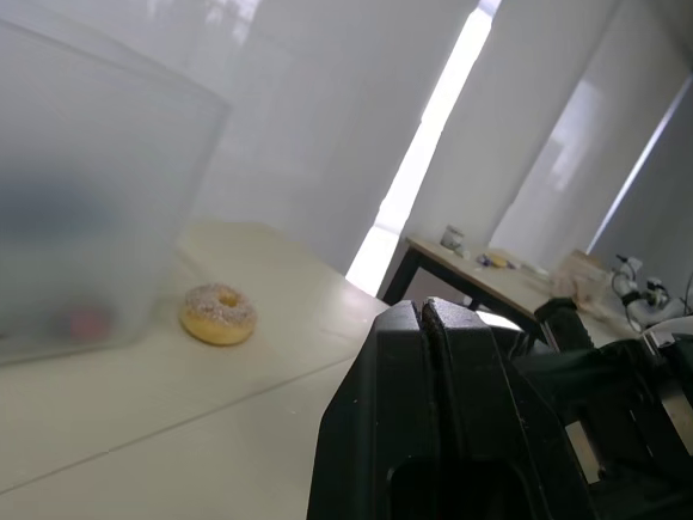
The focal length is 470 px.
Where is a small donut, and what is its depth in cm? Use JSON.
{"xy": [218, 314], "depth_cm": 46.2}
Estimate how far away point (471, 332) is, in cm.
7.5
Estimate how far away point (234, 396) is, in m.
0.408
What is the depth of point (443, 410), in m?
0.063
